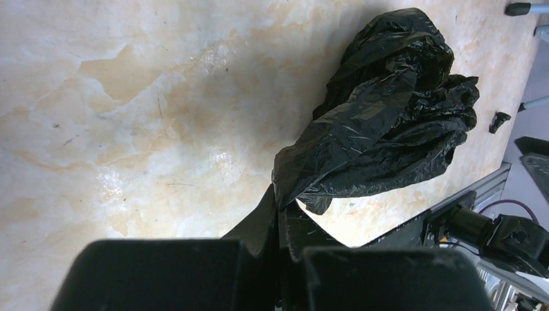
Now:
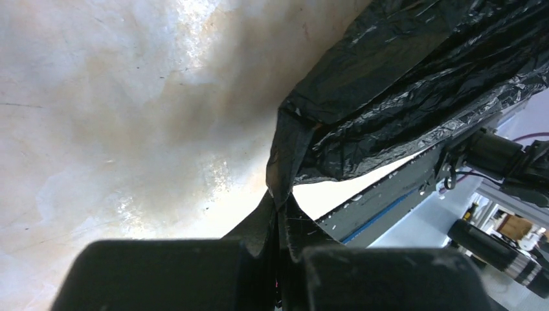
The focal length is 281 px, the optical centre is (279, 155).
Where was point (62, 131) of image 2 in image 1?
[197, 196]
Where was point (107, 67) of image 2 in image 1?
[220, 168]
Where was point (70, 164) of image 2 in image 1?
[195, 212]
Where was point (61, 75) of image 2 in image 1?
[203, 172]
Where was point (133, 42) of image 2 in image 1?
[232, 157]
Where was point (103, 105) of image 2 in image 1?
[214, 185]
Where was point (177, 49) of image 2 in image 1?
[248, 159]
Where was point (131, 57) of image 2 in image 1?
[230, 164]
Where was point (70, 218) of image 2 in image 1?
hidden
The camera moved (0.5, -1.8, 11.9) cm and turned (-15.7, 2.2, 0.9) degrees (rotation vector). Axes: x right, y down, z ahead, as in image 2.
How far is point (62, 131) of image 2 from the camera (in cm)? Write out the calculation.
Match in image 1: (197, 196)
Lens distortion: small
Without the rotation = (197, 196) rotated by (15.7, -2.2, -0.9) degrees = (185, 120)
Parallax in x = 185 - 62 = 123 px
Pixels from centre = 185 - 279 = -94 px
Depth = (focal length * move right - pixels from centre * move ahead) / parallax = (281 * 0.5 - (-94) * 11.9) / 123 = (140.5 - (-1118.6)) / 123 = 1259.1 / 123 = 10.2 cm
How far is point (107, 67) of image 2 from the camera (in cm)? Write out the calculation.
Match in image 1: (220, 168)
Lens distortion: small
Without the rotation = (220, 168) rotated by (15.7, -2.2, -0.9) degrees = (207, 91)
Parallax in x = 207 - 107 = 100 px
Pixels from centre = 207 - 279 = -72 px
Depth = (focal length * move right - pixels from centre * move ahead) / parallax = (281 * 0.5 - (-72) * 11.9) / 100 = (140.5 - (-856.8)) / 100 = 997.3 / 100 = 10.0 cm
